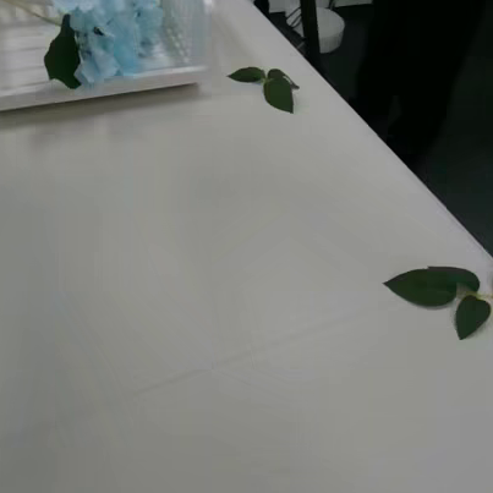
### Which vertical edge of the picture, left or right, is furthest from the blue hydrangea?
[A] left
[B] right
[B] right

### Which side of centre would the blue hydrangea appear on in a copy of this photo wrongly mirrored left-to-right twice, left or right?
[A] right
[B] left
[B] left

